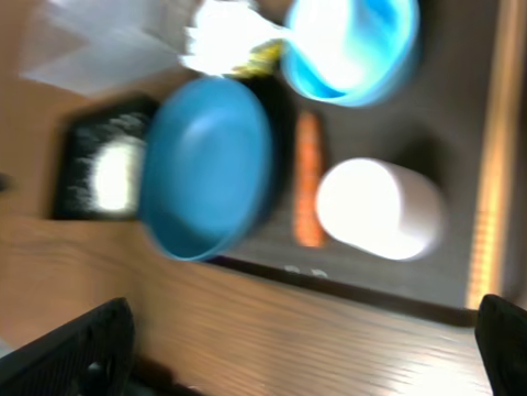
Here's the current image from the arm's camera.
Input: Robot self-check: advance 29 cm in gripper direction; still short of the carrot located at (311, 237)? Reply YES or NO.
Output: NO
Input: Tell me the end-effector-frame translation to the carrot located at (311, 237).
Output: Right: 12 mm; down: 99 mm; forward: 212 mm
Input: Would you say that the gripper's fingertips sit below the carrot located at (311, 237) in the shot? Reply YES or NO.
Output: YES
